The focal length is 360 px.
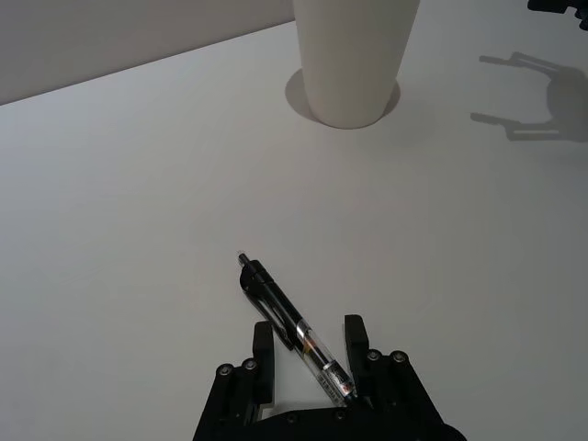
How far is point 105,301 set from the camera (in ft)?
0.639

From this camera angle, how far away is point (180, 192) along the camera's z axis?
0.783ft

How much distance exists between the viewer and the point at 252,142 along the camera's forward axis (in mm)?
265

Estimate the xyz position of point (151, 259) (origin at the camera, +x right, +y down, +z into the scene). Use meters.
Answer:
(-0.084, 0.026, 0.209)

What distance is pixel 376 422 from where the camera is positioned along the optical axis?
0.367ft

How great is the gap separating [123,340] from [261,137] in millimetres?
161

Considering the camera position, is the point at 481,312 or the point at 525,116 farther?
the point at 525,116

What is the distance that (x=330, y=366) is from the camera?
160mm

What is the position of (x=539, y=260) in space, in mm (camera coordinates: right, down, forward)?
(138, 25, 203)

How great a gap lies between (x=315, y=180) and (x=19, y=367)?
190 millimetres

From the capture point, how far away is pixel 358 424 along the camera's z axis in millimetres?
111

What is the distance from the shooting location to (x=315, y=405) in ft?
0.532

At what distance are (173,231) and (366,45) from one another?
160 millimetres

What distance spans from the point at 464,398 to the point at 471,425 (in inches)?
0.43

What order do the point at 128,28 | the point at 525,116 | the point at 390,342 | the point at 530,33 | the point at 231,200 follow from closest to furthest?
the point at 390,342, the point at 231,200, the point at 525,116, the point at 128,28, the point at 530,33

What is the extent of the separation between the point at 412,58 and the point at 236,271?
250 millimetres

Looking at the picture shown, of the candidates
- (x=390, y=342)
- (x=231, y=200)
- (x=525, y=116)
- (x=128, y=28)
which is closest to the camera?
(x=390, y=342)

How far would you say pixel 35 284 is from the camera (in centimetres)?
20.2

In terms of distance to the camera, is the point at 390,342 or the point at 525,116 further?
the point at 525,116

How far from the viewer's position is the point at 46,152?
264 mm

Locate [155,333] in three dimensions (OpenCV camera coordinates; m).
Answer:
(-0.072, 0.061, 0.184)

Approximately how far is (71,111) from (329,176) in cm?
21.9

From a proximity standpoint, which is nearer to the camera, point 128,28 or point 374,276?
point 374,276
